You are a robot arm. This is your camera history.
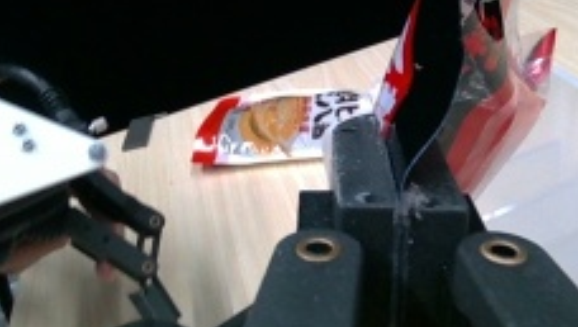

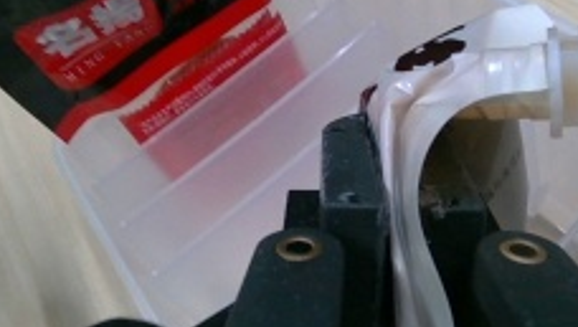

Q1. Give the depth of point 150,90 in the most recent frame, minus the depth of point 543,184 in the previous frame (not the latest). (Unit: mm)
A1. -83

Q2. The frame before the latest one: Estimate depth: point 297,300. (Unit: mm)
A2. 62

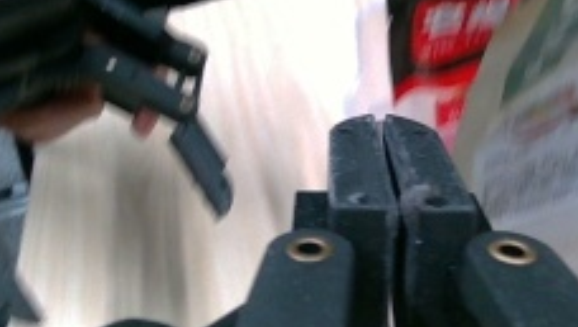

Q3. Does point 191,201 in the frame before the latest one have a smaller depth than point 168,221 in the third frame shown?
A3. yes

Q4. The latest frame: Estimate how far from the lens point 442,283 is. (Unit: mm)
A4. 76

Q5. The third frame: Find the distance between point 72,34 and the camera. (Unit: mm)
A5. 216

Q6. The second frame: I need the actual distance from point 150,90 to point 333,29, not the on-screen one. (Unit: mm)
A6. 80

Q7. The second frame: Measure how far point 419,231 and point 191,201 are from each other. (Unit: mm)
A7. 135

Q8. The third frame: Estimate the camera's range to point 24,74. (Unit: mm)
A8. 215

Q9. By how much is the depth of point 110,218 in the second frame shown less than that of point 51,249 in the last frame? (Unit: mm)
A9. 96

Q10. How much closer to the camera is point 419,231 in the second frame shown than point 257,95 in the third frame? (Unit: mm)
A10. 301

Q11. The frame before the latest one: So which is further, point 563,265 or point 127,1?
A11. point 127,1

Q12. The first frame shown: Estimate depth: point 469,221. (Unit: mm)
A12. 79

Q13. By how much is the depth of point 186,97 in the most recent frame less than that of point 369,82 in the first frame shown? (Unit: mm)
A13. 242

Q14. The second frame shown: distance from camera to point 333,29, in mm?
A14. 230

